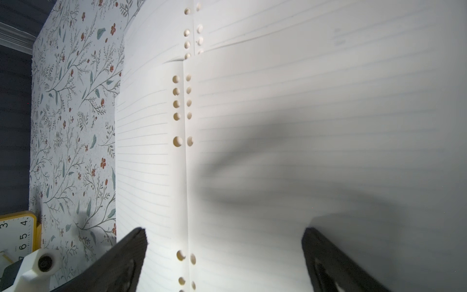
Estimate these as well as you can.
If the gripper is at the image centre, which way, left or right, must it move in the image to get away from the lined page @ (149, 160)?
right

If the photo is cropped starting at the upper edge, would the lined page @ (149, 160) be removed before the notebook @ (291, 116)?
no

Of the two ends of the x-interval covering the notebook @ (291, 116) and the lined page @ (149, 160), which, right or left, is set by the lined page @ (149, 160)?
left

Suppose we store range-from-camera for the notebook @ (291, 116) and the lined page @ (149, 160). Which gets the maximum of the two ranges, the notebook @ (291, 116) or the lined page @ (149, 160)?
the lined page

